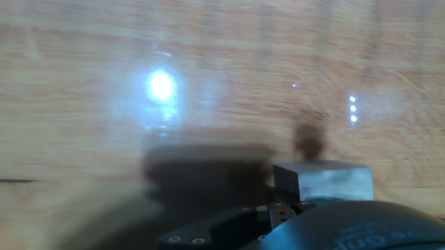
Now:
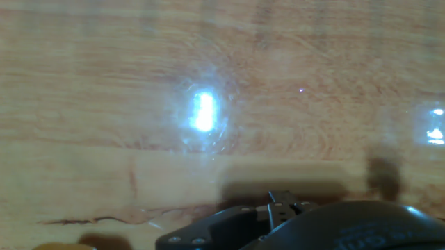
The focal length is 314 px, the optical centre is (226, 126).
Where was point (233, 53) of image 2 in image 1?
[343, 87]
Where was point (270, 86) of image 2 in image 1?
[374, 120]
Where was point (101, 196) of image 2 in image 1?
hidden
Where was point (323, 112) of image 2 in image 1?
[417, 144]
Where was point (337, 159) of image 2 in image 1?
[426, 186]
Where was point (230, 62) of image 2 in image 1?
[339, 97]
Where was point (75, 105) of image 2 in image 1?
[193, 141]
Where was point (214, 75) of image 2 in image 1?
[325, 109]
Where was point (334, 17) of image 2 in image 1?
[429, 54]
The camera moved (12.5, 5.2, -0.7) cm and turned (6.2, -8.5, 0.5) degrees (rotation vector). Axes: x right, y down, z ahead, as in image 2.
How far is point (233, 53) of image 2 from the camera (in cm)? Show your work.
Same point in image 1: (343, 87)
Lens distortion: small
Corrected for the turn = (343, 87) rotated by (-6.2, 8.5, -0.5) degrees = (398, 118)
Parallax in x = 398 - 233 = 165 px
Pixels from centre = 398 - 226 = 172 px
Depth = (focal length * move right - pixels from centre * move ahead) / parallax = (314 * 12.5 - 172 * (-0.7)) / 165 = (3925 - (-120.4)) / 165 = 4045.4 / 165 = 24.5 cm
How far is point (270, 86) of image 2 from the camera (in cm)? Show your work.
Same point in image 1: (374, 120)
Lens distortion: small
Corrected for the turn = (374, 120) rotated by (-6.2, 8.5, -0.5) degrees = (437, 153)
Parallax in x = 437 - 270 = 167 px
Pixels from centre = 437 - 226 = 211 px
Depth = (focal length * move right - pixels from centre * move ahead) / parallax = (314 * 12.5 - 211 * (-0.7)) / 167 = (3925 - (-147.7)) / 167 = 4072.7 / 167 = 24.4 cm
